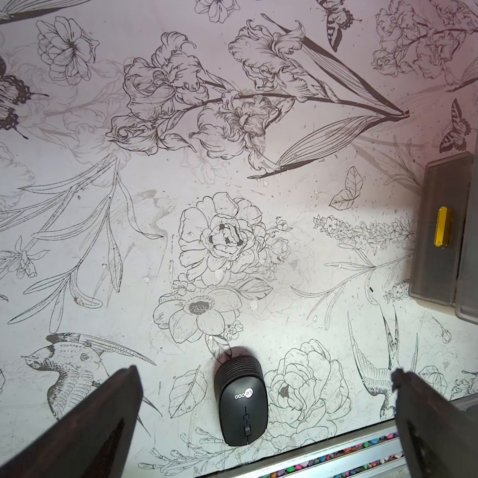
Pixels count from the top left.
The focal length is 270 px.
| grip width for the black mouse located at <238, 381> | 57 mm |
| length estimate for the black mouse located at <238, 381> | 98 mm |
